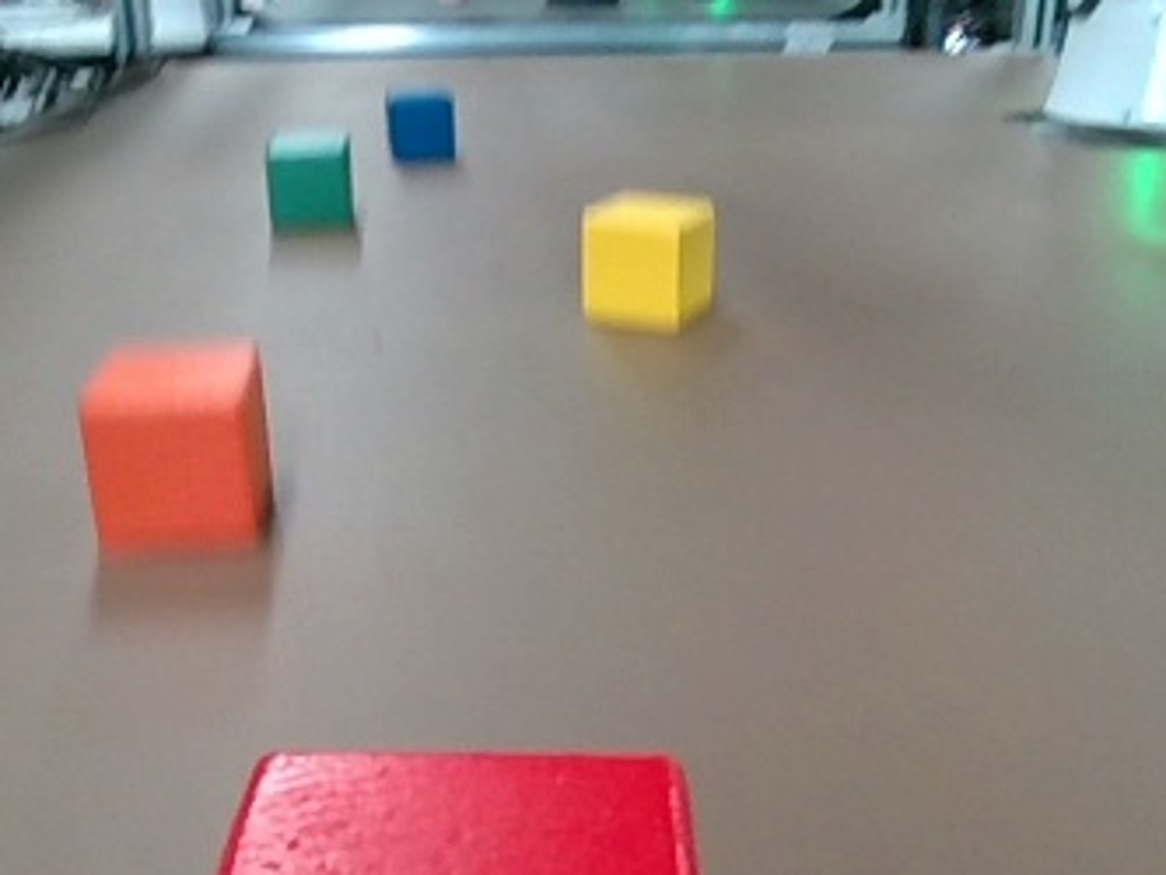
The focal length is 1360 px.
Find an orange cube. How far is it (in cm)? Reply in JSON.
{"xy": [173, 414], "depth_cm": 40.7}
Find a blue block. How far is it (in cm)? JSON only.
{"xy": [421, 117], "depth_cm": 105.8}
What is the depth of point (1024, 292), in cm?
68.7
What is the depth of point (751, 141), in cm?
113.6
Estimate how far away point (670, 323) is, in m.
0.631
